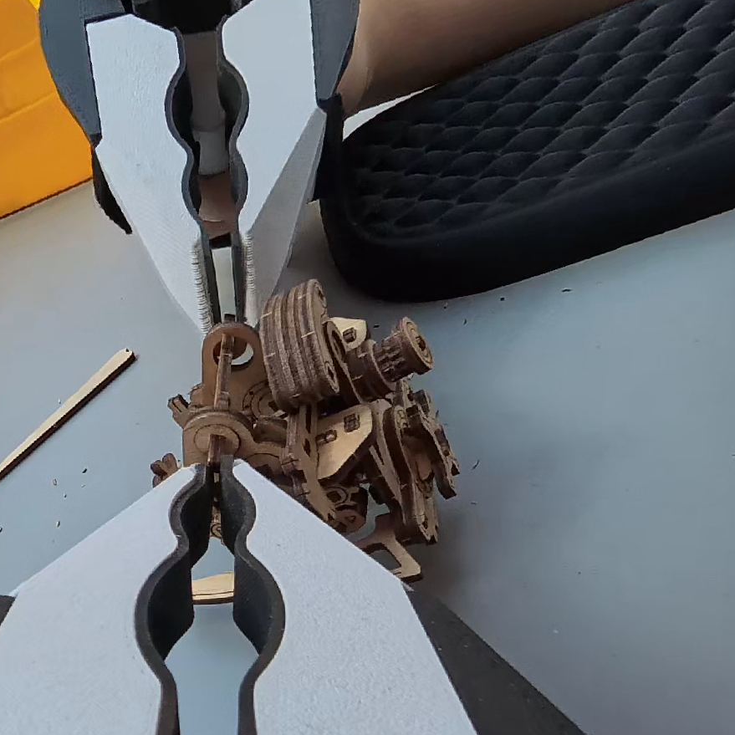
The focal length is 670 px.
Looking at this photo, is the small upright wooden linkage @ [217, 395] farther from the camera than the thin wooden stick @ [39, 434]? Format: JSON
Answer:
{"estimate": false}
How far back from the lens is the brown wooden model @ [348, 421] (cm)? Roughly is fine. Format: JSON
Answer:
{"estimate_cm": 15}
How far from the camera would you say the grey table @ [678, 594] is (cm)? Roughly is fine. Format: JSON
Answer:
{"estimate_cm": 16}
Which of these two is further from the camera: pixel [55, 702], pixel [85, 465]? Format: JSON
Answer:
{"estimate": "pixel [85, 465]"}
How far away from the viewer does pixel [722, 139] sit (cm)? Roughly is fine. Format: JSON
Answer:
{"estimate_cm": 25}
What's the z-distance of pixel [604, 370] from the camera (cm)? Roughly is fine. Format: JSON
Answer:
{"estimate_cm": 22}
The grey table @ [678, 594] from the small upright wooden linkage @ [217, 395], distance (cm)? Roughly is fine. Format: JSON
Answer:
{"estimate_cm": 11}
